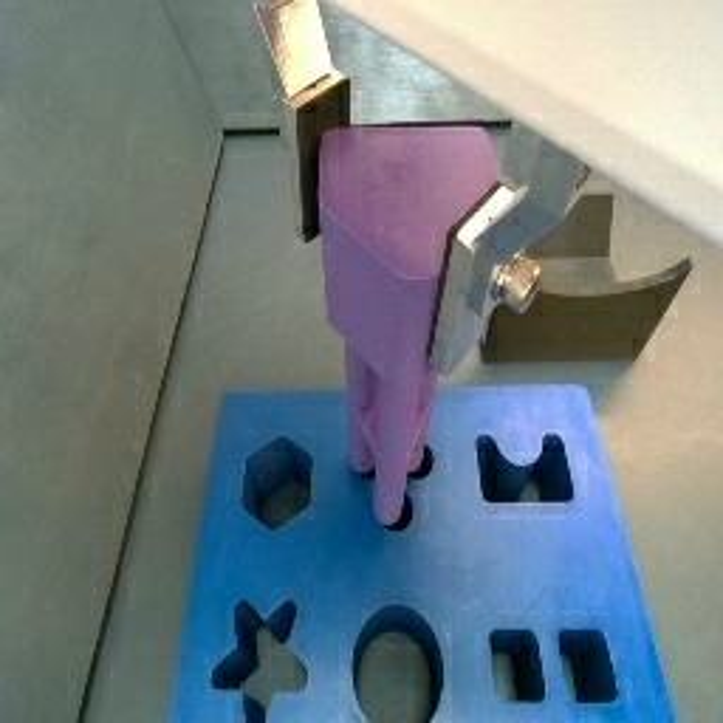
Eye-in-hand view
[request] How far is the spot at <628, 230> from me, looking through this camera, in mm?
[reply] about 389 mm
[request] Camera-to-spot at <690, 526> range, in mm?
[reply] about 275 mm
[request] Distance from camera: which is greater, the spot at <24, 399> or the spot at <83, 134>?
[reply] the spot at <83, 134>
